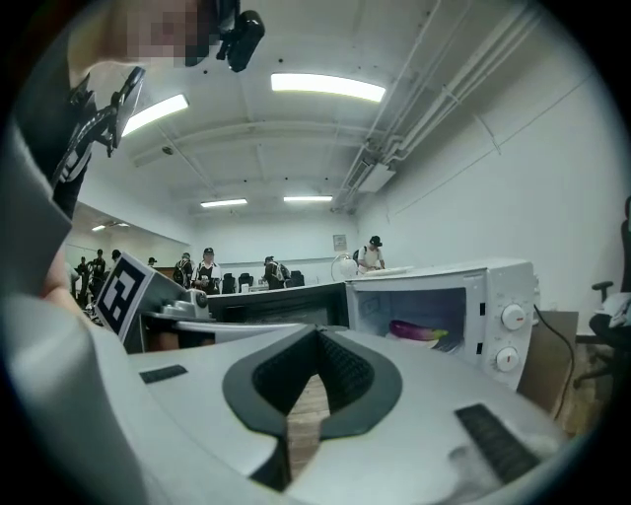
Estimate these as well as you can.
Input: So how far away from us is the spot at pixel (x=385, y=151) in this picture?
Output: 2.29 m
Input: Measure how far the eggplant seen at (x=416, y=330) and the spot at pixel (x=326, y=156) are from each other.
Output: 3.43 m
Input: I want to know how far the eggplant seen at (x=416, y=330) is from the camera.
Output: 0.33 m
Input: What is the distance between the camera and the spot at pixel (x=311, y=203)?
Output: 4.54 m
Input: From the viewpoint of this shot, is the spot at pixel (x=381, y=160) under 4 m away?
Output: yes
Input: How far from the spot at pixel (x=385, y=151) is the spot at pixel (x=283, y=244)?
Output: 3.64 m
Input: What's the z-distance of the spot at pixel (x=326, y=156) from the camera?
Output: 2.92 m
